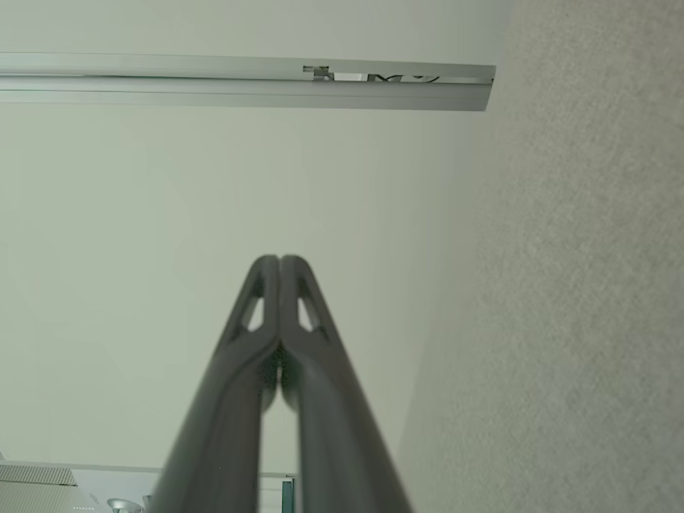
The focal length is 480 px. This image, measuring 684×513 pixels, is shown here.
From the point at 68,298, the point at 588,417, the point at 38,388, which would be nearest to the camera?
the point at 588,417

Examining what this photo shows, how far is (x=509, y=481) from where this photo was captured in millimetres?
309

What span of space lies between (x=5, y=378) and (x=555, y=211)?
115.9cm

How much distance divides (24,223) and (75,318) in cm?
22.3

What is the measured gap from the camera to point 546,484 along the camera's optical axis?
26.8 centimetres

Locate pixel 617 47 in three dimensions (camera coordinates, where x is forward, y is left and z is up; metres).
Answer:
(0.220, -0.122, 0.093)

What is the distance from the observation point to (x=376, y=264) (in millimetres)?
848

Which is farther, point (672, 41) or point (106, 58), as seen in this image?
point (106, 58)

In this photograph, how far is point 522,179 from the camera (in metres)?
0.31

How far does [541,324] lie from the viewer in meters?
0.28

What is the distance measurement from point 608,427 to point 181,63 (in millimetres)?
615

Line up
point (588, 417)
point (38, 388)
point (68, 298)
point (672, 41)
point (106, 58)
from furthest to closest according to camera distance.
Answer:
point (38, 388), point (68, 298), point (106, 58), point (588, 417), point (672, 41)

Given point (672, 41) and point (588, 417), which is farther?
point (588, 417)

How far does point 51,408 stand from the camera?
1.04 metres

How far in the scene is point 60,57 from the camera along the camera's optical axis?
23.41 inches

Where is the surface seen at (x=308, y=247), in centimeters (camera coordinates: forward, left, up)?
(80.9, 5.9, 1.6)

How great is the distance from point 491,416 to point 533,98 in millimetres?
212

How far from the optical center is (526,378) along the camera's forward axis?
0.29 m

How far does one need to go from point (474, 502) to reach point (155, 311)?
0.69 meters

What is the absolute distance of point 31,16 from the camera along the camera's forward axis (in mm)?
559

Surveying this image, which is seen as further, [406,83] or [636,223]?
[406,83]

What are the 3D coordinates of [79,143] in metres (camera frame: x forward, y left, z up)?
(0.668, 0.397, 0.172)

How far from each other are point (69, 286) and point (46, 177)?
0.23 m
